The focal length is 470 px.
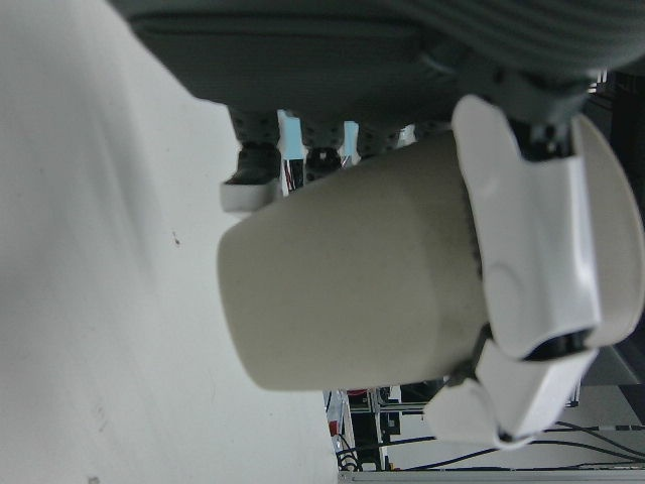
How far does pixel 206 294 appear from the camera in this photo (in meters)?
0.328

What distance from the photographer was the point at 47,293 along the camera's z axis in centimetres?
18.4

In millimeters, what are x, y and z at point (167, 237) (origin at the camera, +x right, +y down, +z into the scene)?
(-94, -2, 282)

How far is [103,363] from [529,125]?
0.206 meters

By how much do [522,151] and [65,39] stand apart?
0.207 meters

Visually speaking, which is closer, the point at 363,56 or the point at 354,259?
the point at 363,56

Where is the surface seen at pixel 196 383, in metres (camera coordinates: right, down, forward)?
(-0.083, 0.093, 0.302)

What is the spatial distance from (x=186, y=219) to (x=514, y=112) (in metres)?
0.261

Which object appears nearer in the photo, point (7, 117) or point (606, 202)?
point (606, 202)

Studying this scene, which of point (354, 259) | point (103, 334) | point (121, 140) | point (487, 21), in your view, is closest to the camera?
point (487, 21)

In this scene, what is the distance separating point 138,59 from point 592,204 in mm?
249

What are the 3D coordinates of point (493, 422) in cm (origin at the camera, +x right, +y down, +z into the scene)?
(3.7, 4.0, 10.2)

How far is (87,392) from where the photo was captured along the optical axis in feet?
0.661

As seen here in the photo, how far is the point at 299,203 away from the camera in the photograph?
0.125m

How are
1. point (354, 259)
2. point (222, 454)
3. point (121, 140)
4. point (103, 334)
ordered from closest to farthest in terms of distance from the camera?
point (354, 259), point (103, 334), point (121, 140), point (222, 454)

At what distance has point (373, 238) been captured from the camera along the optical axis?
0.113m

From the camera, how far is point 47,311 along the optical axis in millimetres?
183

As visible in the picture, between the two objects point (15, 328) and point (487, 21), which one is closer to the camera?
point (487, 21)

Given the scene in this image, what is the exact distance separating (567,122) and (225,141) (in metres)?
0.340

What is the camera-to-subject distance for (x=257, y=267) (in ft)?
0.405

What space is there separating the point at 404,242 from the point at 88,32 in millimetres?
198

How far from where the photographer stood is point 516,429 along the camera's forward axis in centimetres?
9.7

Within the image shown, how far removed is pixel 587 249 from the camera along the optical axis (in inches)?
3.17
